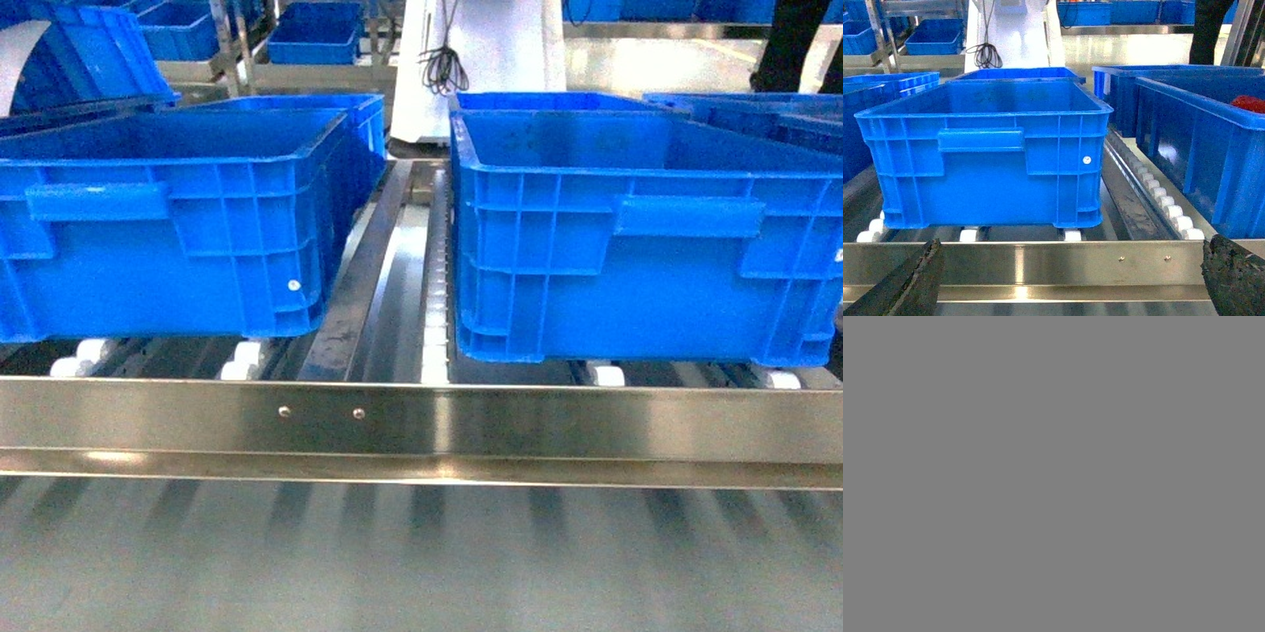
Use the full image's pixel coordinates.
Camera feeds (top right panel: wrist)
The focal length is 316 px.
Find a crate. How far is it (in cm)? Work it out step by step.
Location: (984, 154)
Edges: (870, 149), (1103, 147)
Size in the image = √((1103 − 870)² + (149 − 147)²) = 233 px
True size ≈ 29.4 cm
Distance = focal length × true size / size in the image = 316 × 29.4 / 233 = 39.9 cm
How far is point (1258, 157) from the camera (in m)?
0.358
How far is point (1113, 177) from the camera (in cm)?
56.9
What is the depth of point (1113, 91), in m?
0.910
